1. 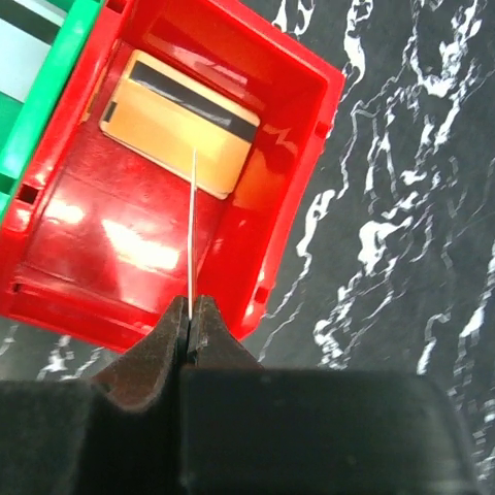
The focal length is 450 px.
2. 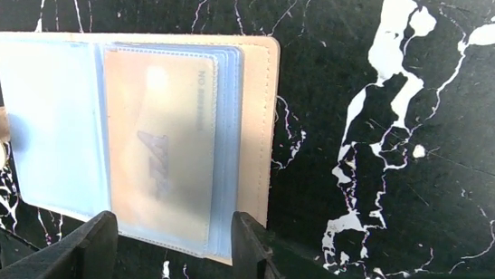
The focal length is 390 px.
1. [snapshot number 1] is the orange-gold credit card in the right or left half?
left
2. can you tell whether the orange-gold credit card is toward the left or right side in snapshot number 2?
left
